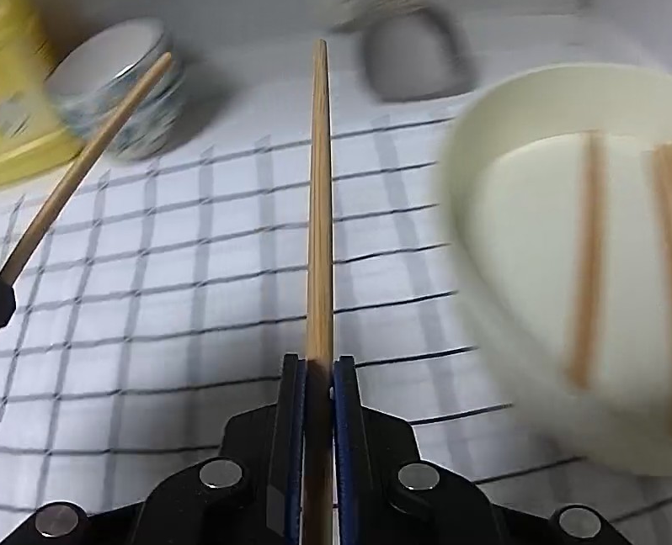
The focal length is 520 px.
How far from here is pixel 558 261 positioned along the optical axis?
28.4 cm

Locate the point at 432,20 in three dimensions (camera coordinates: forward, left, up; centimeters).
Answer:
(39.9, -8.4, 21.3)

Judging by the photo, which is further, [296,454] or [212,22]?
[212,22]

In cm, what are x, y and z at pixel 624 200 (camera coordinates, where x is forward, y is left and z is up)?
(30.7, -19.4, 4.7)

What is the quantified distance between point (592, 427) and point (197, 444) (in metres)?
0.20

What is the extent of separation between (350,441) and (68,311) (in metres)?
0.31

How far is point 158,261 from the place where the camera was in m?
0.36

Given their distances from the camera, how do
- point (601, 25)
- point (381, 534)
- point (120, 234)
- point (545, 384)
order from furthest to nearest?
point (601, 25)
point (120, 234)
point (545, 384)
point (381, 534)

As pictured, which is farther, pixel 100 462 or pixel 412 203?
pixel 412 203

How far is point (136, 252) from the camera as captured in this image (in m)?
0.37

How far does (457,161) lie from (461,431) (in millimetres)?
156

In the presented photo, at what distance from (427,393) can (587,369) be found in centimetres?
8.7

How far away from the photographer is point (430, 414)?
0.864 ft

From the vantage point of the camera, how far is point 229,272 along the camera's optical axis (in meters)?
0.34

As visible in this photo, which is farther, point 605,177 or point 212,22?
point 212,22

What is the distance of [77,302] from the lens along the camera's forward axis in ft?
1.12

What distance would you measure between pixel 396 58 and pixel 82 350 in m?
0.34

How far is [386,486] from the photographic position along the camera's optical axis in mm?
80

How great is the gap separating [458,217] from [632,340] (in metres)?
0.13

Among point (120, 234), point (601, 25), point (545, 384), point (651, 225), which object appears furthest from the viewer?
point (601, 25)

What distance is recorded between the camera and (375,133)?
0.40 m

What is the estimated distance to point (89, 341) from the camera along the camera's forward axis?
1.038 ft

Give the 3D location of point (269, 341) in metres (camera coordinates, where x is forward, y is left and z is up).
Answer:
(0.304, 0.039, -0.041)
